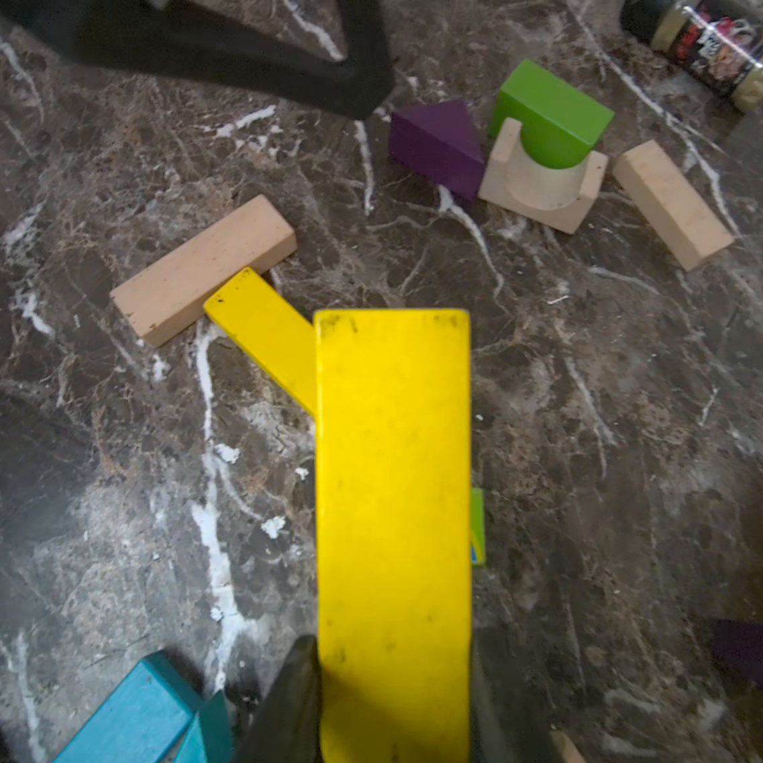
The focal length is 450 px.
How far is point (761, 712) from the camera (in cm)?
19.6
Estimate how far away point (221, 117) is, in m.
0.269
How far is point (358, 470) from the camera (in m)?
0.084
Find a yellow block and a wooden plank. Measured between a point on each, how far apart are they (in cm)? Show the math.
Yellow block: at (394, 619), depth ≈ 8.4 cm
Wooden plank: at (162, 297), depth ≈ 21.6 cm
Gap across the image ≈ 13.9 cm
Depth gap = 21.6 - 8.4 = 13.2 cm
Total distance = sqrt(gap across the image^2 + depth gap^2) = sqrt(13.9^2 + 13.2^2) = 19.2 cm
